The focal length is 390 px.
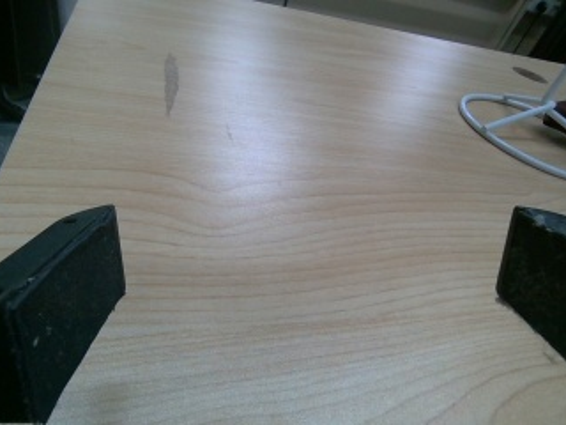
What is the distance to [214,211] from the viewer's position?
0.176 meters

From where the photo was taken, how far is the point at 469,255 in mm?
198

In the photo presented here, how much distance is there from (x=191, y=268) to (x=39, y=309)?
9.0 centimetres

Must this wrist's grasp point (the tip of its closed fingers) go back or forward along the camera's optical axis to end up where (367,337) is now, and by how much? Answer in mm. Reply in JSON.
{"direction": "forward", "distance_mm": 35}

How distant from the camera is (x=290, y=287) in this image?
15.5 cm

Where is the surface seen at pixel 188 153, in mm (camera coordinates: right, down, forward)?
(-51, -32, 203)

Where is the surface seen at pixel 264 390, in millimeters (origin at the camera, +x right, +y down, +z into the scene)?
(-6, 57, 122)

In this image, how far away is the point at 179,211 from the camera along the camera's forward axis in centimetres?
17.0

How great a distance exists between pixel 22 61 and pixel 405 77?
124.1 cm

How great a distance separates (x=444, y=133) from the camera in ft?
0.997

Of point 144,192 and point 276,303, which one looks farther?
point 144,192

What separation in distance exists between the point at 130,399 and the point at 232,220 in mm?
85

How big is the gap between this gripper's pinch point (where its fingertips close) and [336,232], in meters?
0.078

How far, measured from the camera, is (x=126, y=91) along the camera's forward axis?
9.17 inches

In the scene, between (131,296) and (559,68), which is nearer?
(131,296)

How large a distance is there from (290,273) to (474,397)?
0.080 m

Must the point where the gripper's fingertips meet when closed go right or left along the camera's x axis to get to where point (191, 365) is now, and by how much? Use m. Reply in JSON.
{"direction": "left", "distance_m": 0.036}

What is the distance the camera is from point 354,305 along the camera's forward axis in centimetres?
15.7

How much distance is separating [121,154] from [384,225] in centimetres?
13.8

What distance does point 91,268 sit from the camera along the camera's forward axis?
0.075 m

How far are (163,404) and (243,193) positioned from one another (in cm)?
10.4

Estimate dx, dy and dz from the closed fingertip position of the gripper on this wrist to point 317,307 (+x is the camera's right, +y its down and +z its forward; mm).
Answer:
(7, 35, 39)

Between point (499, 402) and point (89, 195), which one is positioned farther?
point (89, 195)

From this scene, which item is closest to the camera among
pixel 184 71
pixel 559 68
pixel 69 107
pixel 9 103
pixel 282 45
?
pixel 69 107

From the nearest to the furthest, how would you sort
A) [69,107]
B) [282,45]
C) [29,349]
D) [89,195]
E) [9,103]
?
[29,349], [89,195], [69,107], [282,45], [9,103]

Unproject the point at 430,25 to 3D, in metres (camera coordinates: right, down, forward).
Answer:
(0.641, -0.813, 1.683)

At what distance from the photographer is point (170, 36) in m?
0.312
